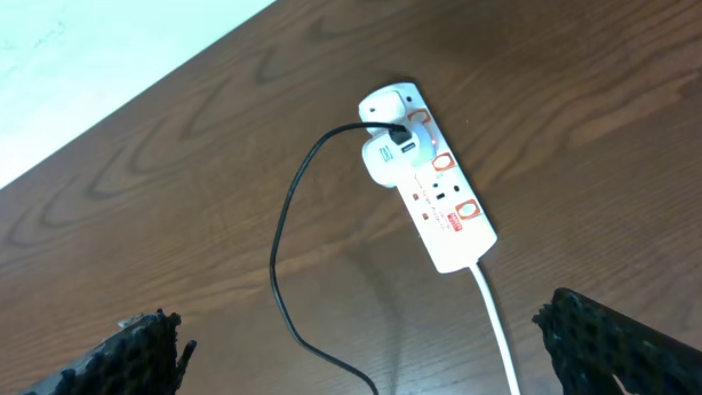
Roughly how far is point (x=533, y=102) from point (x=241, y=361) in the actual scene?
=> Around 44.1 centimetres.
camera to point (x=120, y=314) distance pls
=> I'd say 51.8 centimetres.
Which is farther from the spot the photo was taken from, point (x=232, y=116) or point (x=533, y=102)?
=> Point (x=232, y=116).
So how far away from us is point (x=241, y=361) in this picture?
=> That's 44.7 centimetres.
point (x=587, y=112) further than 50 centimetres from cam
=> No.
How far off is point (x=383, y=238) from whoever took this picture?
=> Point (x=383, y=238) sits about 41.2 centimetres away.
how about point (x=638, y=306), is it farther than 10 centimetres from the camera
=> Yes.
